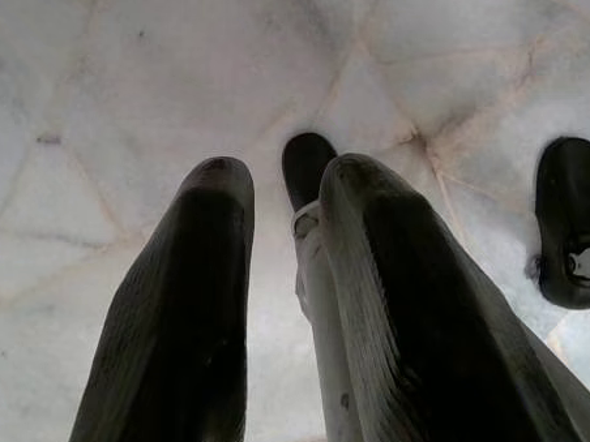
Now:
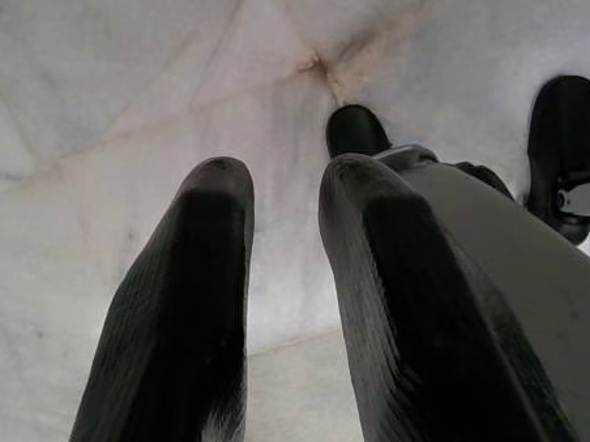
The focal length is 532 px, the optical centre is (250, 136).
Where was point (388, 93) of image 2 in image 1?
[488, 168]
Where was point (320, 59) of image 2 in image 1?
[419, 132]
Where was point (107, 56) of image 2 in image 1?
[197, 123]
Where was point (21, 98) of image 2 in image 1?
[103, 163]
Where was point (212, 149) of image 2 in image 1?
hidden
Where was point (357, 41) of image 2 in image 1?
[457, 115]
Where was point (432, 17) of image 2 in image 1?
[533, 94]
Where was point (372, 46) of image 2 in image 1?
[472, 121]
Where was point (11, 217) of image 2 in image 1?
[86, 286]
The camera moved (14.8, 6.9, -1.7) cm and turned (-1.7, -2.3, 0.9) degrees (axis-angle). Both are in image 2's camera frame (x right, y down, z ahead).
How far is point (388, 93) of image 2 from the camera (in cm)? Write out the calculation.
In image 1: (488, 168)
Lens distortion: small
Without the rotation = (488, 168) rotated by (1.7, 2.3, -0.9) degrees = (514, 149)
Parallax in x = 514 - 388 = 126 px
Pixels from centre = 514 - 250 = 264 px
Depth = (focal length * move right - pixels from centre * move ahead) / parallax = (532 * 14.8 - 264 * (-1.7)) / 126 = (7873.6 - (-448.8)) / 126 = 8322.4 / 126 = 66.1 cm
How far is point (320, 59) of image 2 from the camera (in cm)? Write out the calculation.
In image 1: (419, 132)
Lens distortion: small
Without the rotation = (419, 132) rotated by (1.7, 2.3, -0.9) degrees = (443, 113)
Parallax in x = 443 - 320 = 123 px
Pixels from centre = 443 - 250 = 193 px
Depth = (focal length * move right - pixels from centre * move ahead) / parallax = (532 * 14.8 - 193 * (-1.7)) / 123 = (7873.6 - (-328.1)) / 123 = 8201.7 / 123 = 66.7 cm
